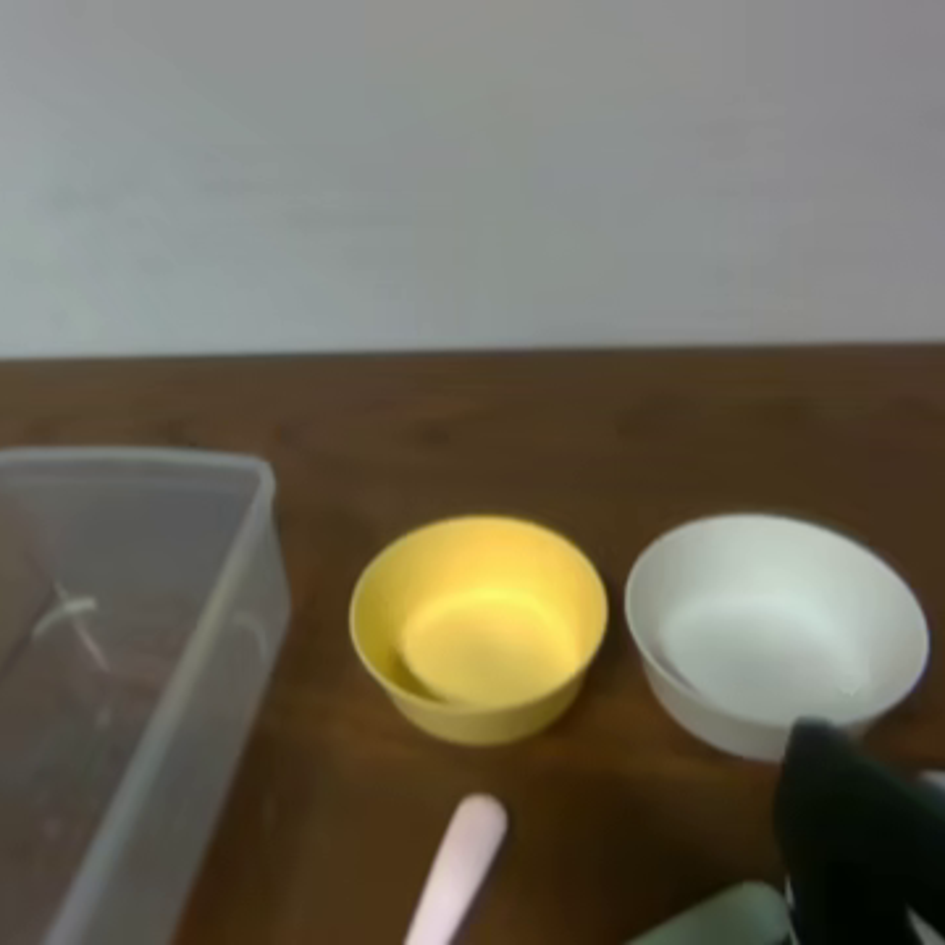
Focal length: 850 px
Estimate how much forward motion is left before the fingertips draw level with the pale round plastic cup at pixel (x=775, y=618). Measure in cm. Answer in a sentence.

The remaining forward travel before the fingers are even with the pale round plastic cup at pixel (x=775, y=618) is 26.3 centimeters.

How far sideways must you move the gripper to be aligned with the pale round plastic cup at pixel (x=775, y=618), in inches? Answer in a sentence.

Compared with the fingertips, the pale round plastic cup at pixel (x=775, y=618) sits off to the side by 7.7 inches to the right.

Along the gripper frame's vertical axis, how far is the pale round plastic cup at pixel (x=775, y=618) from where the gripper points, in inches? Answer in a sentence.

In the gripper's own frame, the vertical correction needed to align with the pale round plastic cup at pixel (x=775, y=618) is 6.2 inches down.

